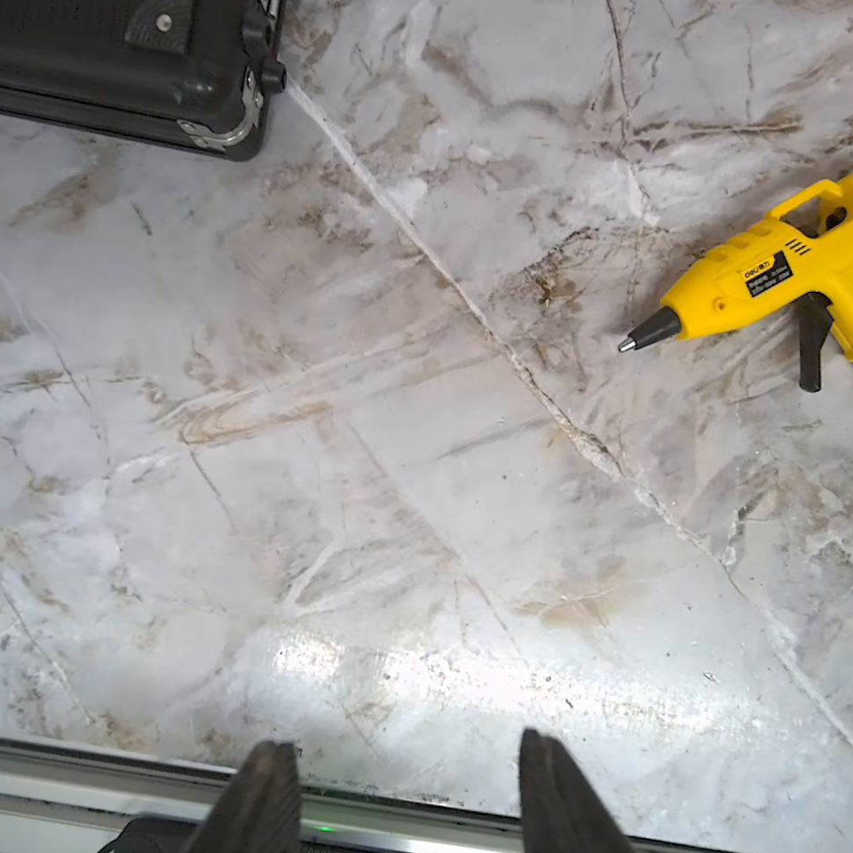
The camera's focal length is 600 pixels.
how far do I still have to push forward to be even with the yellow glue gun
Options: 41.7 cm | 19.8 cm | 9.4 cm
-> 19.8 cm
Is the tool tip left of the yellow glue gun?
Options: No | Yes
-> Yes
Determine the left-right offset of the black case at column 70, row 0 from the fingertips.
Options: 13.4 cm to the left | 13.4 cm to the right
-> 13.4 cm to the left
Along the approach direction, how far is the black case past the fingertips?
Options: 30.7 cm | 21.8 cm | 15.4 cm | 10.9 cm
-> 21.8 cm
